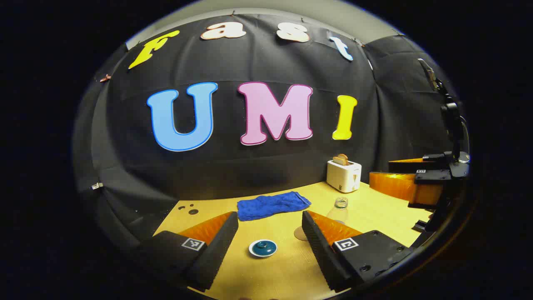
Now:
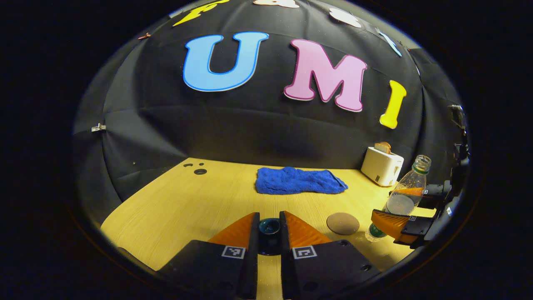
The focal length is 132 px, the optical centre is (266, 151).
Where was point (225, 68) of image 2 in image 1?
[188, 128]
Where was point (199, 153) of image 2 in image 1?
[186, 196]
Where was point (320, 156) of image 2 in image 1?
[287, 179]
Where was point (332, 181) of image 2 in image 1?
[297, 201]
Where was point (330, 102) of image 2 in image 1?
[282, 138]
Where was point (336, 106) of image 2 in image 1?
[288, 140]
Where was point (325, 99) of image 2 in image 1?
[277, 137]
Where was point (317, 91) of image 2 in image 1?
[268, 133]
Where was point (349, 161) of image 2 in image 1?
[316, 175]
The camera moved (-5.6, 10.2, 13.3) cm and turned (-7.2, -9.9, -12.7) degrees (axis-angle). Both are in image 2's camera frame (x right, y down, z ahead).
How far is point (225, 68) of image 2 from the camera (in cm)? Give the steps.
Match in image 1: (188, 128)
Lens distortion: too large to triangulate
Depth ≈ 36.5 cm
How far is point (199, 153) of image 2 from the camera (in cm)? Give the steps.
Match in image 1: (186, 196)
Lens distortion: too large to triangulate
Depth ≈ 57.6 cm
